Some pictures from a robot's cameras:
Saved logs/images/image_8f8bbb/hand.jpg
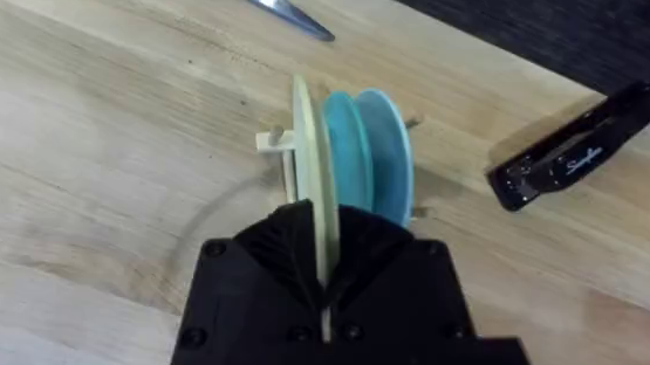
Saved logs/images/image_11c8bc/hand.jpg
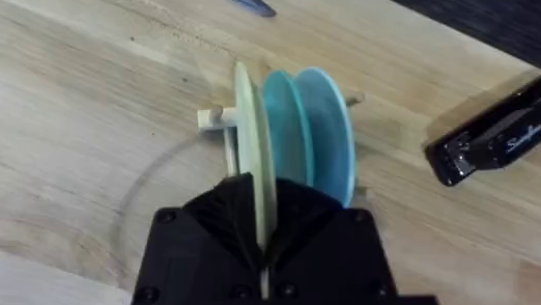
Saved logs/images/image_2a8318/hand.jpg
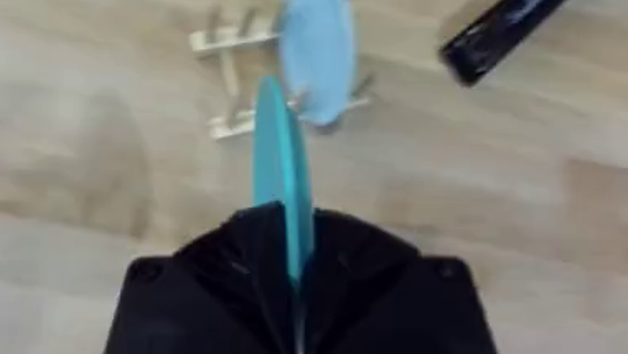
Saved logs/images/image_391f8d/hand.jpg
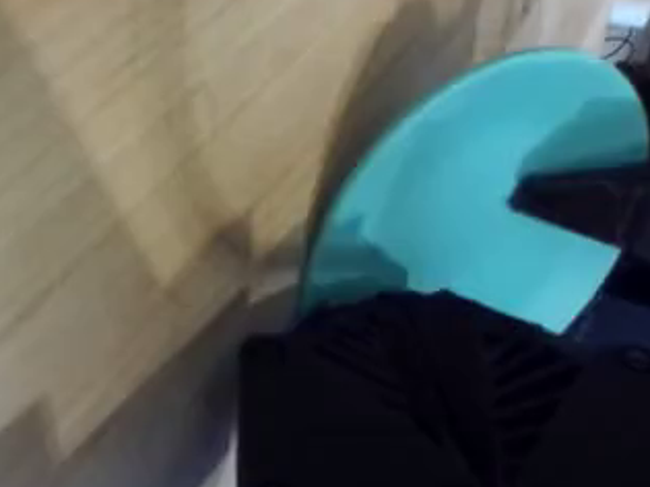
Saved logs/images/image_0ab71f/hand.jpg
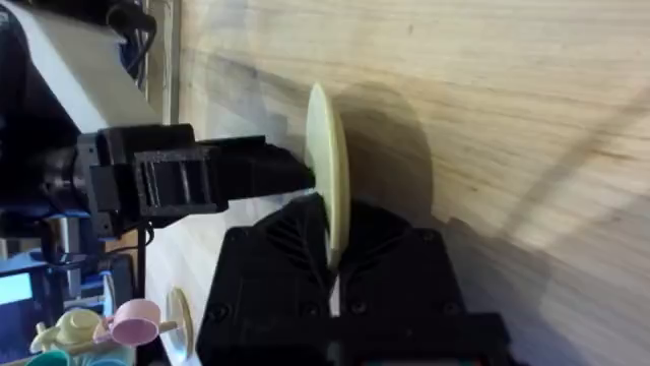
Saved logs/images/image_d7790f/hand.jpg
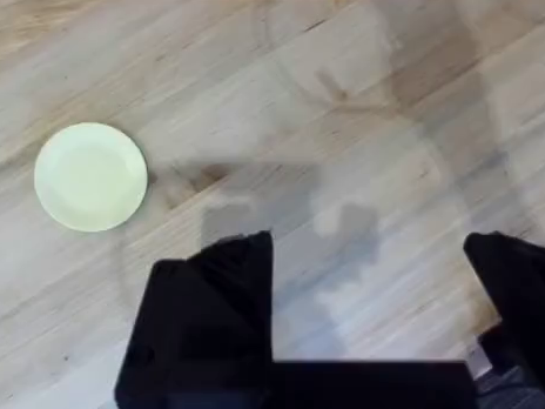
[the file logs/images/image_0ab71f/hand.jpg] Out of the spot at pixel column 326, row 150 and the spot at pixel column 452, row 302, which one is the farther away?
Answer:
the spot at pixel column 326, row 150
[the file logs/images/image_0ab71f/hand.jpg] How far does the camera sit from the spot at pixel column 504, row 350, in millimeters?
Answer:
99 mm
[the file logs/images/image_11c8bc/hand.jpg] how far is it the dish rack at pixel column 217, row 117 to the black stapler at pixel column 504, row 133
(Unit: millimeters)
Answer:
223 mm
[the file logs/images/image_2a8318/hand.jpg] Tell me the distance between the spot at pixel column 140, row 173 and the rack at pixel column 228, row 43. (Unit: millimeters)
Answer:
118 mm
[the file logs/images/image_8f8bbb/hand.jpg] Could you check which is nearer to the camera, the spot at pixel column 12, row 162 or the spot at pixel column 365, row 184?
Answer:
the spot at pixel column 365, row 184
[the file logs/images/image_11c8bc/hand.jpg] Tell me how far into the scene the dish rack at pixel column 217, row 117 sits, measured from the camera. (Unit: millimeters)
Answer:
301 mm
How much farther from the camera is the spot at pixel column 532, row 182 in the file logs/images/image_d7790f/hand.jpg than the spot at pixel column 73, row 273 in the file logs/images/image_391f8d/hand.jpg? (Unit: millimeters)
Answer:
414 mm
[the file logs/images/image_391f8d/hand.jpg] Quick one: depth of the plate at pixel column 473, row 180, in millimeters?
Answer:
199 mm
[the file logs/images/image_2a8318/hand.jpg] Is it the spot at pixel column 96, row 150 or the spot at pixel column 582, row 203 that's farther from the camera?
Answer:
the spot at pixel column 582, row 203
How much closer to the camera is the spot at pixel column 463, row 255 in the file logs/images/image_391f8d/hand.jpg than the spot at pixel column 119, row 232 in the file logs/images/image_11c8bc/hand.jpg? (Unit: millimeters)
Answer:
94 mm
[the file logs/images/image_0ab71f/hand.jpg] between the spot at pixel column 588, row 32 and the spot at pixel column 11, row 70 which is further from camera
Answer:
the spot at pixel column 11, row 70
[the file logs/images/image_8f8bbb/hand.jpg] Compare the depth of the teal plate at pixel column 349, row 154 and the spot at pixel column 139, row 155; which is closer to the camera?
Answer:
the teal plate at pixel column 349, row 154
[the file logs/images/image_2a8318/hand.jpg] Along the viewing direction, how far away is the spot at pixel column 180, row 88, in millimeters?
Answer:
461 mm
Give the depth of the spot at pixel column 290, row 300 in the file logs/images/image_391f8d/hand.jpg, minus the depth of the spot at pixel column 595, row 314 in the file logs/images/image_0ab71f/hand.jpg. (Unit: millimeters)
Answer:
48 mm
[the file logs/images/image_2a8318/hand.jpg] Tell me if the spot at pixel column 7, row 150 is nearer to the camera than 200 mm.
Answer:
nope
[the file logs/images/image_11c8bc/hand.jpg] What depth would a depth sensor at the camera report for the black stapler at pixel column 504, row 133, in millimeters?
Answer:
299 mm
